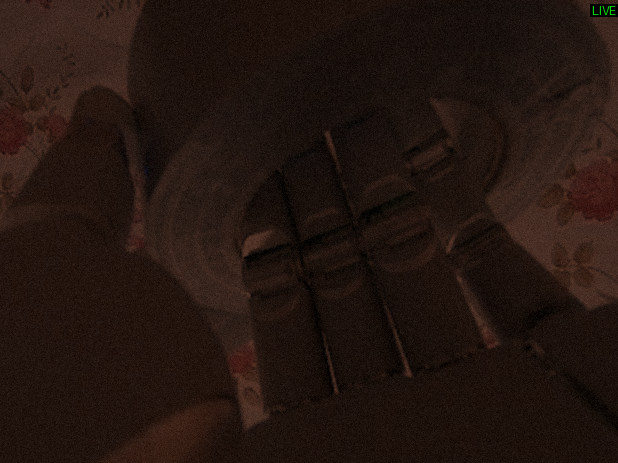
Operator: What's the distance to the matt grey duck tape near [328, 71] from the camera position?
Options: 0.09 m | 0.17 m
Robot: 0.09 m
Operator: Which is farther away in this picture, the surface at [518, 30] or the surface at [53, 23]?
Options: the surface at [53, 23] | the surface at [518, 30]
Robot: the surface at [53, 23]
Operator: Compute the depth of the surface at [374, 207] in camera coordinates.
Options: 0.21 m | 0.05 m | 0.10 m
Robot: 0.10 m
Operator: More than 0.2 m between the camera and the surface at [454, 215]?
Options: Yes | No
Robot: No
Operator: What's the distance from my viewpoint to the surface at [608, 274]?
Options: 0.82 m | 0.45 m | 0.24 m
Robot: 0.45 m
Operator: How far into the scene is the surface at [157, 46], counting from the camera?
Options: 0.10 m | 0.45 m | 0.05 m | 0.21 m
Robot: 0.10 m
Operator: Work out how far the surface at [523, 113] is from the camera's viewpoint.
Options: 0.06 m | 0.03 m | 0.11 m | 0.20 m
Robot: 0.11 m
